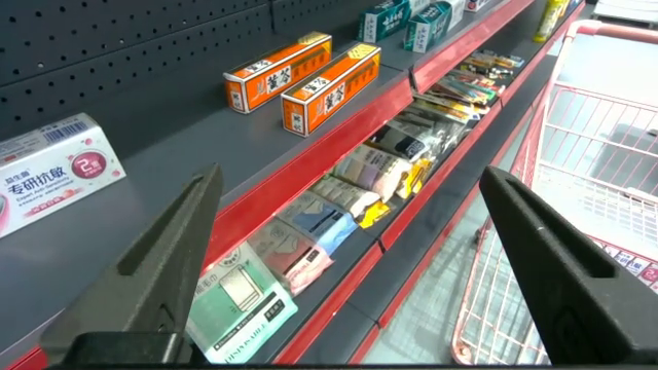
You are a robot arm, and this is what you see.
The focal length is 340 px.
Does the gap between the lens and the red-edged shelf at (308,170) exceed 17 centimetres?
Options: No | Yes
Yes
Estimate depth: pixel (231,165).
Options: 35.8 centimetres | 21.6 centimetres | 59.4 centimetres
35.8 centimetres
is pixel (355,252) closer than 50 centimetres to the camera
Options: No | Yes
No
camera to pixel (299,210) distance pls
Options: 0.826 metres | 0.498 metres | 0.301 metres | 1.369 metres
0.826 metres
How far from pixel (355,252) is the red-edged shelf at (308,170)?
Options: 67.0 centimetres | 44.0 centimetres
44.0 centimetres
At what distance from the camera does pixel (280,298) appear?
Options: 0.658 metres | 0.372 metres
0.658 metres
